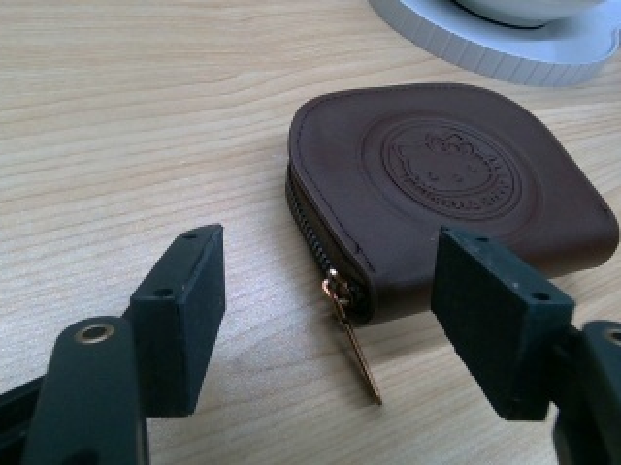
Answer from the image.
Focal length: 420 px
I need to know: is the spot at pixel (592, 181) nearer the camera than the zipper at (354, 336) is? no
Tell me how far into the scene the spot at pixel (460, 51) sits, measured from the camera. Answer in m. 0.243 m from the camera.
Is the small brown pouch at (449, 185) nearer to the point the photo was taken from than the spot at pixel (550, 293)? no
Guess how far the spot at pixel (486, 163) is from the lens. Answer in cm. 15.2 cm from the camera.
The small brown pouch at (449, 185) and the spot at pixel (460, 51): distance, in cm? 13.9 cm or so.
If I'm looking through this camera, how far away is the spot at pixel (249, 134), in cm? It's roughly 17.6 cm from the lens.
